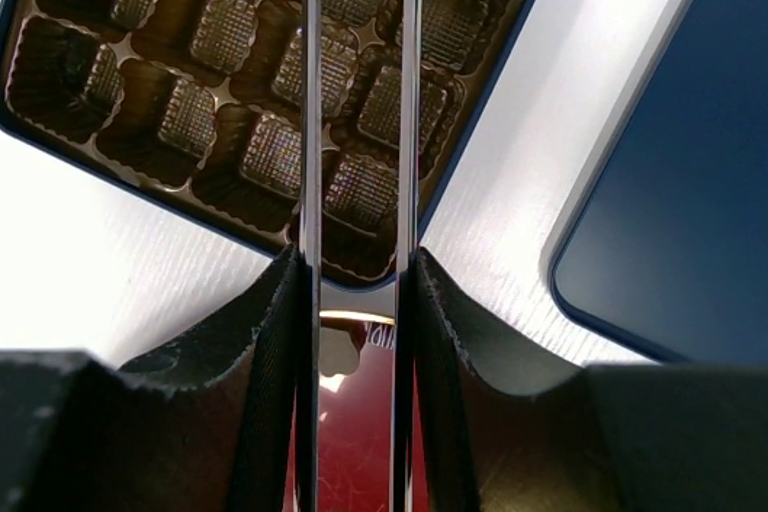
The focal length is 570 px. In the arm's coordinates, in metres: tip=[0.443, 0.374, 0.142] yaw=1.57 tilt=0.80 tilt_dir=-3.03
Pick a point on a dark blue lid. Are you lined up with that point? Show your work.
Dark blue lid: pixel (693, 257)
Where the gripper would land, going straight down: (389, 210)
Error right in the image ≈ 0.137 m
Error up in the image ≈ -0.020 m
Image right, in the arm's axes = (cos(yaw), sin(yaw)) = (cos(1.57), sin(1.57)) = (0.001, 1.000)
Image up, in the arm's axes = (-sin(yaw), cos(yaw)) = (-1.000, 0.001)
Move = error right · image right + error up · image up = 0.137 · (0.001, 1.000) + (-0.020) · (-1.000, 0.001) = (0.020, 0.137) m
New position = tip + move = (0.443, 0.374) + (0.020, 0.137) = (0.463, 0.511) m
Distance to move = √(0.020² + 0.137²) = 0.138 m
Lined up (within 0.02 m)? 0.138 ≥ 0.02, so no
